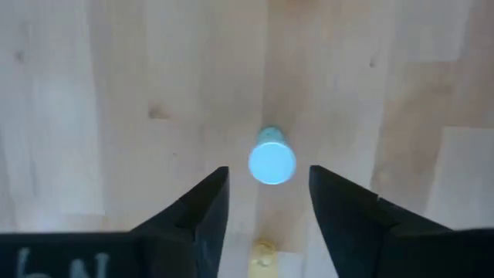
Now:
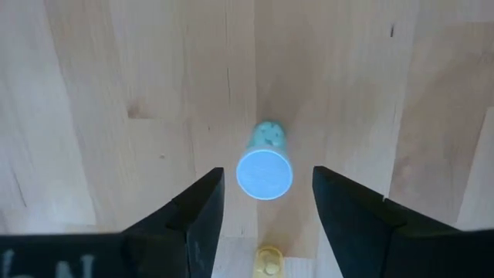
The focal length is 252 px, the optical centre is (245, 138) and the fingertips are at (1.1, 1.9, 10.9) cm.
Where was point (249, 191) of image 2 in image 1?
[258, 176]
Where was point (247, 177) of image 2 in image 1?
[258, 164]
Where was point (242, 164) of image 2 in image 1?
[255, 153]
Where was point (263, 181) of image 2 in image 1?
[271, 169]
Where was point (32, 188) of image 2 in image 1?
[47, 179]
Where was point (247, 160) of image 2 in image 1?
[259, 150]
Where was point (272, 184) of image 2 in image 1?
[277, 172]
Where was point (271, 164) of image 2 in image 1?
[278, 155]
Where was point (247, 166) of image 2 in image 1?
[258, 155]
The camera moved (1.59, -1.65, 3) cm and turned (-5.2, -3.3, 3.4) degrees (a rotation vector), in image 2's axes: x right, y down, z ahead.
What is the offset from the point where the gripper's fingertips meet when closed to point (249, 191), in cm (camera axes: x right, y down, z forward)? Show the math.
Match in image 1: (258, 176)
Lens distortion: small
Corrected for the turn = (258, 176) rotated by (5.2, 3.3, -3.4) degrees = (274, 152)
Parallax in y = 152 - 191 = -39 px
Pixels from centre = 152 - 138 = 14 px
Depth = (focal length * move down - pixels from centre * move ahead) / parallax = (252 * (-1.65) - 14 * 3) / (-39) = (-415.8 - 42) / (-39) = -457.8 / (-39) = 11.7 cm
Right of the camera = (x - centre x) * depth / focal length = (249 - 245) * 11.7 / 252 = 0.2 cm
Down from the camera = (y - centre y) * depth / focal length = (191 - 138) * 11.7 / 252 = 2.5 cm
Offset = (right, down, depth) - fingertips = (0.2, 2.5, 11.7) - (1.1, 1.9, 10.9) = (-0.9, 0.6, 0.8) cm
Is that point where the fingertips would close? maybe
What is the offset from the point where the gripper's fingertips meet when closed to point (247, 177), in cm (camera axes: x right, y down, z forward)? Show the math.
Match in image 1: (258, 164)
Lens distortion: small
Corrected for the turn = (258, 164) rotated by (5.2, 3.3, -3.4) degrees = (273, 140)
Parallax in y = 140 - 177 = -37 px
Pixels from centre = 140 - 138 = 2 px
Depth = (focal length * move down - pixels from centre * move ahead) / parallax = (252 * (-1.65) - 2 * 3) / (-37) = (-415.8 - 6) / (-37) = -421.8 / (-37) = 11.4 cm
Right of the camera = (x - centre x) * depth / focal length = (247 - 245) * 11.4 / 252 = 0.1 cm
Down from the camera = (y - centre y) * depth / focal length = (177 - 138) * 11.4 / 252 = 1.8 cm
Offset = (right, down, depth) - fingertips = (0.1, 1.8, 11.4) - (1.1, 1.9, 10.9) = (-1.0, -0.1, 0.5) cm
Is that point where the fingertips would close? yes
